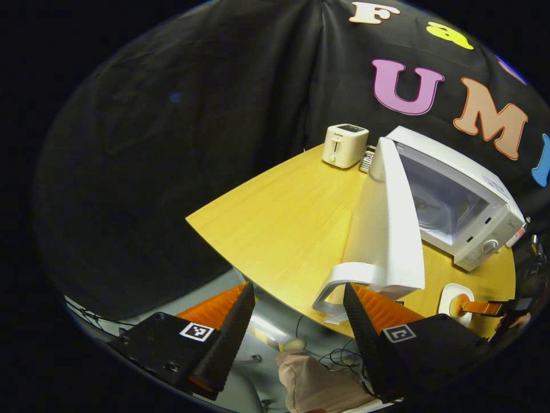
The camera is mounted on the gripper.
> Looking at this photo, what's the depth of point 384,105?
592 mm
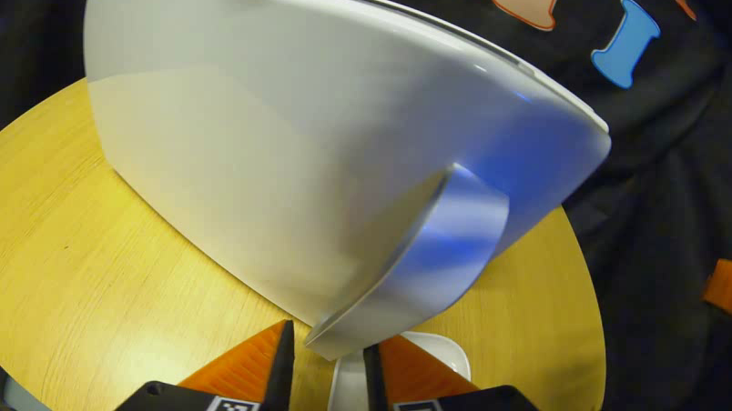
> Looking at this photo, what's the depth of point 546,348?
291 mm
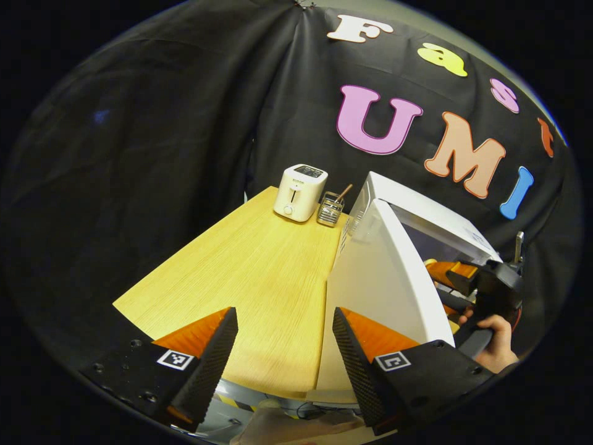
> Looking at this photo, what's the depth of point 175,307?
261 mm
